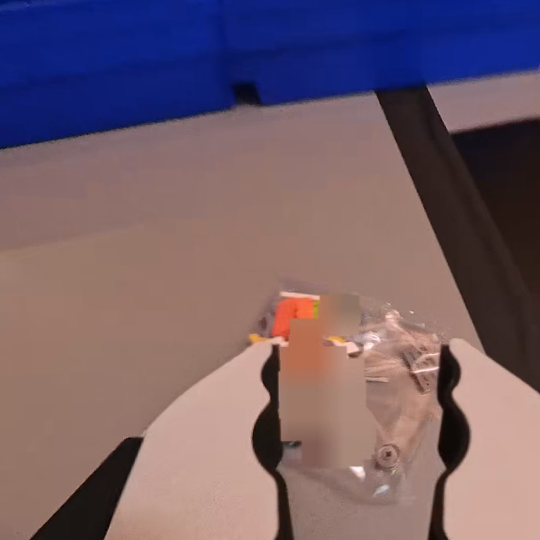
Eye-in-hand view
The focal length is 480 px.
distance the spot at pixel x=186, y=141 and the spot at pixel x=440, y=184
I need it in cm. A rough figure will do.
22 cm
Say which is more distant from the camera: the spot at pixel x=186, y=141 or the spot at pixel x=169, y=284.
The spot at pixel x=186, y=141
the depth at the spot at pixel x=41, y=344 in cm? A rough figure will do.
35 cm
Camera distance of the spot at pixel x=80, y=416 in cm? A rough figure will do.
31 cm
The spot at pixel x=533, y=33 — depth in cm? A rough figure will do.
44 cm
